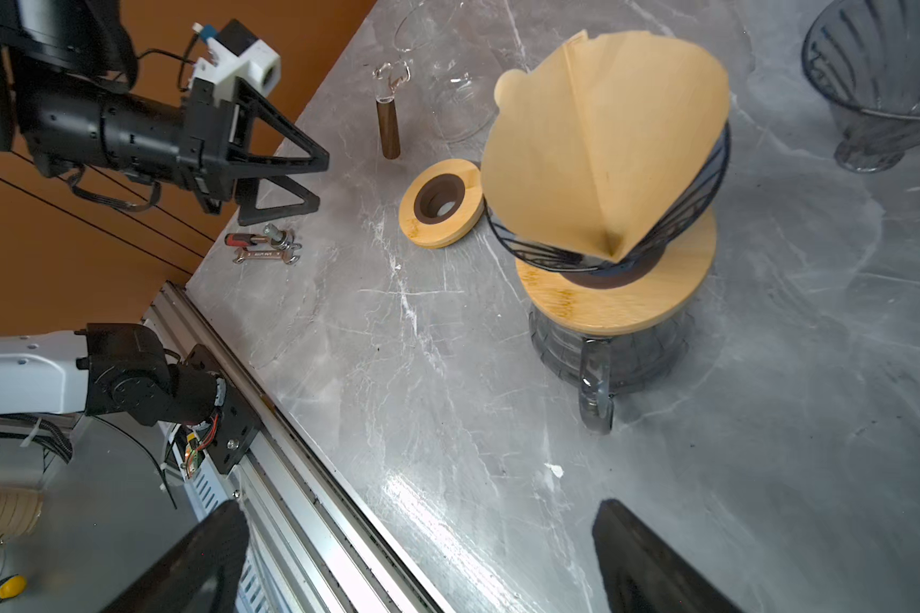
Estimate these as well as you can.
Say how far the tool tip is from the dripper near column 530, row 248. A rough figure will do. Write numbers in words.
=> Four inches.
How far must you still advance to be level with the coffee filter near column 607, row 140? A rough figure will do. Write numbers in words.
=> Five inches.
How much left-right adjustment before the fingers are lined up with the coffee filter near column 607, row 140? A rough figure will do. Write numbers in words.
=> Four inches to the right.
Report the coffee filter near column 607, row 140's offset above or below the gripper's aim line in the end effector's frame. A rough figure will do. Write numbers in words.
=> Three inches up.
